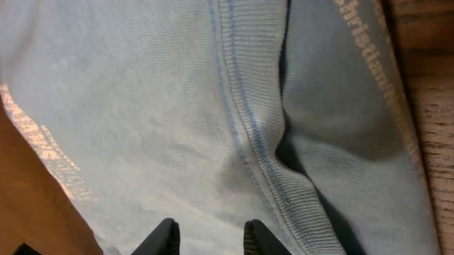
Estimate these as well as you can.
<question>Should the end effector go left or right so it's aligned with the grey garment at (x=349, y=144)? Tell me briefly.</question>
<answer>It's right for the grey garment at (x=349, y=144).</answer>
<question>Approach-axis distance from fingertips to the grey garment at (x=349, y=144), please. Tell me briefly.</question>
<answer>The grey garment at (x=349, y=144): 0.7 in.</answer>
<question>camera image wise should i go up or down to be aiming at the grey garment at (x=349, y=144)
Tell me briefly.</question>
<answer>That's a move up.</answer>
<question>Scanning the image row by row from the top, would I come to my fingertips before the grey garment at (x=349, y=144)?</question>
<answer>No.</answer>
